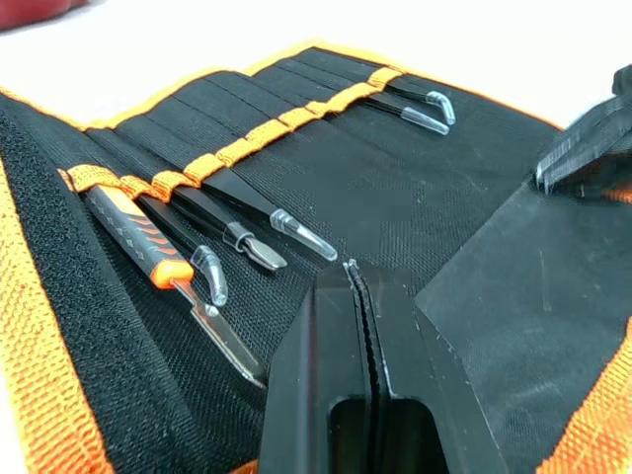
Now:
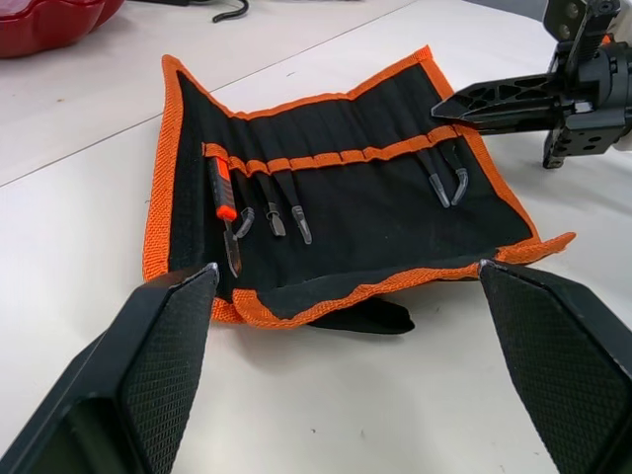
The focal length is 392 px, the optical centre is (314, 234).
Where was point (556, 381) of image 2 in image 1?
on the gripper
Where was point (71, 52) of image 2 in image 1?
[56, 19]
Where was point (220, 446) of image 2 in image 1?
out of view
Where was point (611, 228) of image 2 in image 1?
out of view
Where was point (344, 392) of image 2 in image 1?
hidden
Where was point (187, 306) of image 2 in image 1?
on the gripper
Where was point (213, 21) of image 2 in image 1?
out of view
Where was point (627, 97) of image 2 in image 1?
out of view
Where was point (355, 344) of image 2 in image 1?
hidden
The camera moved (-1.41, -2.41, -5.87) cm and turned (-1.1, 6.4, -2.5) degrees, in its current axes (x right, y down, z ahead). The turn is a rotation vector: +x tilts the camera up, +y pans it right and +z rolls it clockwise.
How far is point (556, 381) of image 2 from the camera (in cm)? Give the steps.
Same point in image 1: it moves with the camera, so can't triangulate
Estimated depth ≈ 7.2 cm
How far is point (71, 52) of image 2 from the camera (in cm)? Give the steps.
Same point in image 1: (56, 19)
Lens distortion: small
With the camera's turn undone = (56, 19) rotated by (1.1, -6.4, 2.5) degrees = (-4, -23)
Parallax in x = -4 − 71 = -75 px
Pixels from centre = -4 − 314 = -318 px
Depth = (focal length × move right − pixels from centre × move ahead) / parallax = (392 × (-1.41) − (-318) × (-5.87)) / (-75) = (-552.72 − 1866.66) / (-75) = -2419.38 / (-75) = 32.3 cm
